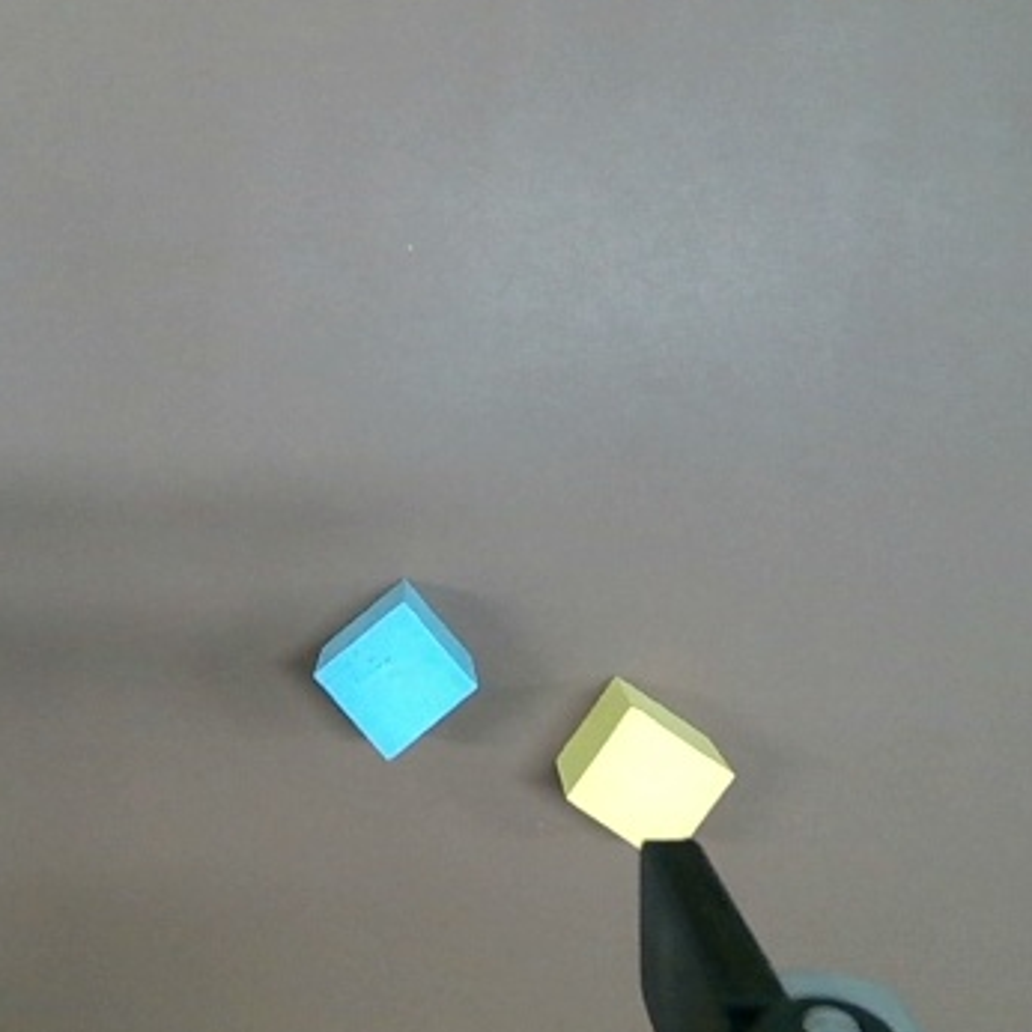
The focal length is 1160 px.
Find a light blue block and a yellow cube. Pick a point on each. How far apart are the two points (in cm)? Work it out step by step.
Light blue block: at (395, 669), depth ≈ 58.6 cm
Yellow cube: at (642, 768), depth ≈ 58.2 cm
Difference across the image ≈ 13.4 cm
Depth difference = 58.6 − 58.2 = 0.4 cm
Straight-line distance = √(difference across the image² + depth difference²) = √(13.4² + 0.4²) = 13.4 cm
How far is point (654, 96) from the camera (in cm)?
61.4
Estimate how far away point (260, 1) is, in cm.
61.9
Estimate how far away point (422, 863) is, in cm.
65.0
